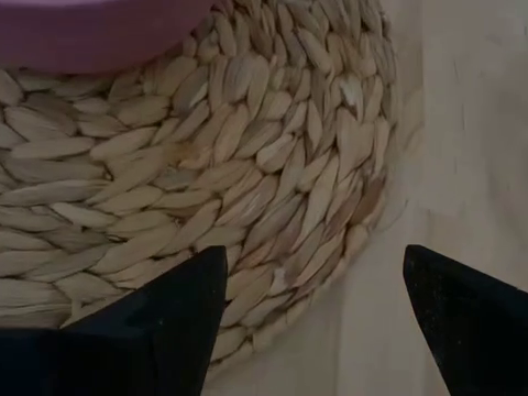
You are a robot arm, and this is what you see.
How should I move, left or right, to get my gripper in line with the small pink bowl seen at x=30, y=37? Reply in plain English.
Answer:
Should be left.
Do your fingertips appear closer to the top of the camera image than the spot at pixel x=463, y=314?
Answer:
Yes.
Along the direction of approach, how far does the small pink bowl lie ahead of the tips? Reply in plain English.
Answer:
About 40 millimeters, forward only.
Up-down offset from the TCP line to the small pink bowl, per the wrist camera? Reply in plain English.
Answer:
Offset is 67 millimeters up.
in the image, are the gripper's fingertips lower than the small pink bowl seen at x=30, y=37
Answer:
Yes.
